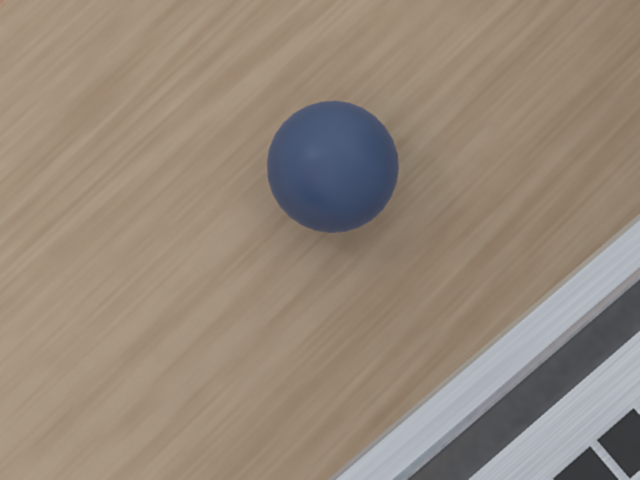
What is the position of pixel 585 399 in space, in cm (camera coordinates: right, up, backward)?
(8.6, -5.2, -42.1)

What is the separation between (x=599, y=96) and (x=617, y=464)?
4.96 inches

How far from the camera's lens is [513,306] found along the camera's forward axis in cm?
43.7

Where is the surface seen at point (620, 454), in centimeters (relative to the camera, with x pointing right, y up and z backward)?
(9.7, -6.9, -41.8)

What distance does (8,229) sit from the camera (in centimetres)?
43.6

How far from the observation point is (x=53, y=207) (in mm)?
437

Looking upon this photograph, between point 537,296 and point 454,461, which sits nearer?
point 454,461

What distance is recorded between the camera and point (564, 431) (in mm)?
419

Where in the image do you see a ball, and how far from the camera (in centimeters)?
(332, 166), 39.9 centimeters

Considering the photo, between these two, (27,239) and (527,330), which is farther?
(27,239)

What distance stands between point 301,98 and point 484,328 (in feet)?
0.329

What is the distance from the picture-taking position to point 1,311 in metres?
0.431

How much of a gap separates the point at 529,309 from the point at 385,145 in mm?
192

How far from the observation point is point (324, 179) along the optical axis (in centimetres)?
40.0

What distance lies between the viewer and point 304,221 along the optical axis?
41.3 cm

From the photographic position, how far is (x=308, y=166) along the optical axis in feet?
1.313

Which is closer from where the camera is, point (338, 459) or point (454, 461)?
point (454, 461)
